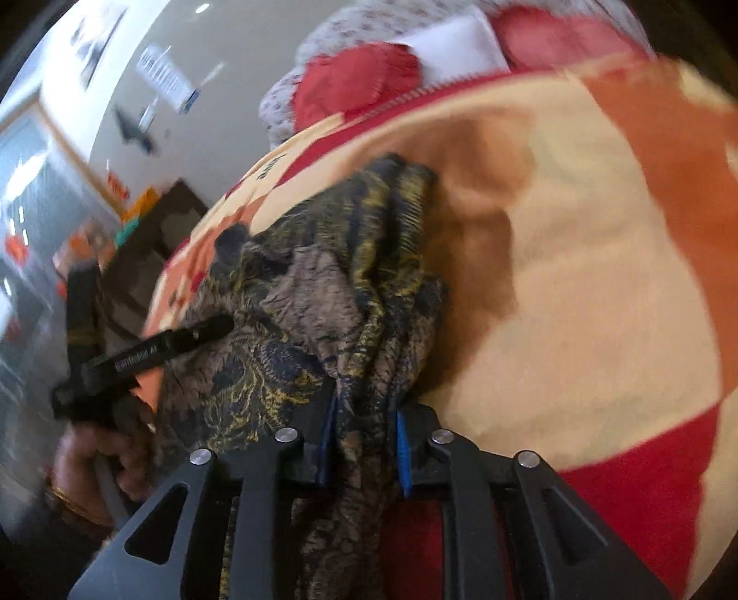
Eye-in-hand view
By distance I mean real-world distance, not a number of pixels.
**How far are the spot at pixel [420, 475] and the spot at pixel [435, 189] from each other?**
0.127 m

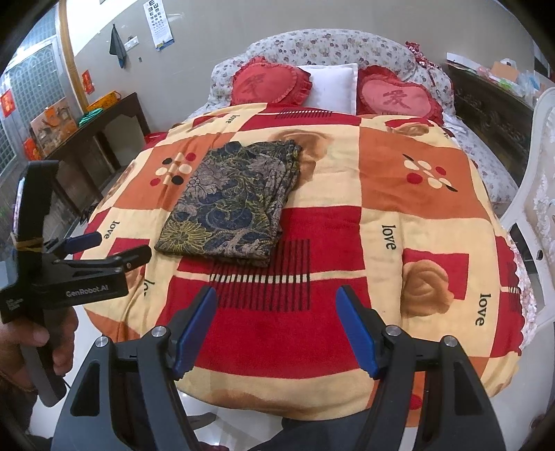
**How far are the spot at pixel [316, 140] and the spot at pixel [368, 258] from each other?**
0.269 m

